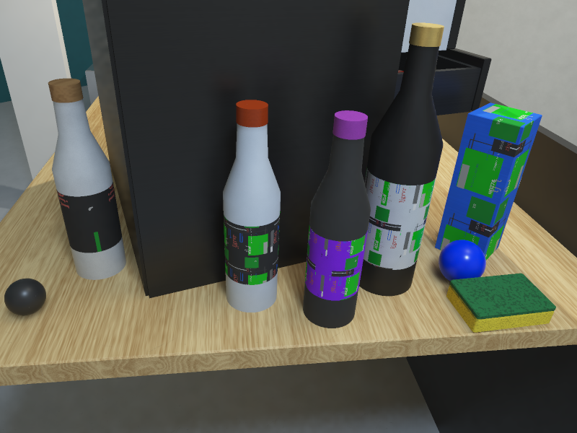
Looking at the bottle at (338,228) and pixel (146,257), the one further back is pixel (146,257).
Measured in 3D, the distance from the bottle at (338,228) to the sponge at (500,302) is 22.1 cm.
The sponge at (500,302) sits 51.6 cm from the camera.
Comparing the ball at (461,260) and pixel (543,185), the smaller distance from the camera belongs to the ball at (461,260).
